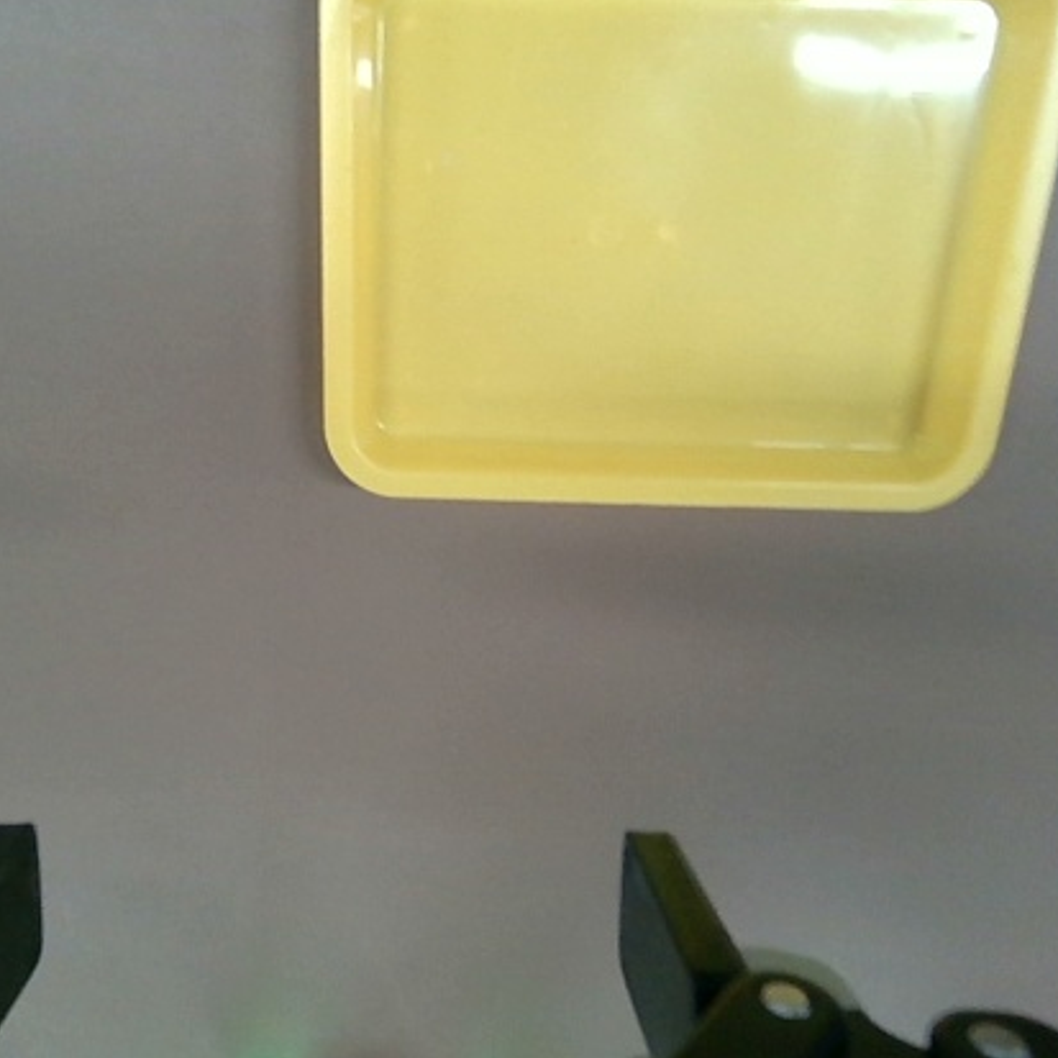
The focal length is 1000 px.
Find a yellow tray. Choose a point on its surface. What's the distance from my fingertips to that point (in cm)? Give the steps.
Where the fingertips would meet: pixel (340, 851), depth ~ 16.4 cm
Yellow tray: pixel (687, 190), depth ~ 47.8 cm
Ahead = object depth - fingertip depth = 47.8 - 16.4 = 31.4 cm
Right of the fingertips ~ 14.7 cm
Down from the fingertips ~ -20.5 cm
Total distance = sqrt(ahead**2 + right**2 + down**2) = sqrt(31.4**2 + 14.7**2 + (-20.5)**2) = 40.3 cm
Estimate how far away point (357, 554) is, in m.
0.544
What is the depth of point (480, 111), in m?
0.470
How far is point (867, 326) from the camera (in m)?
0.497
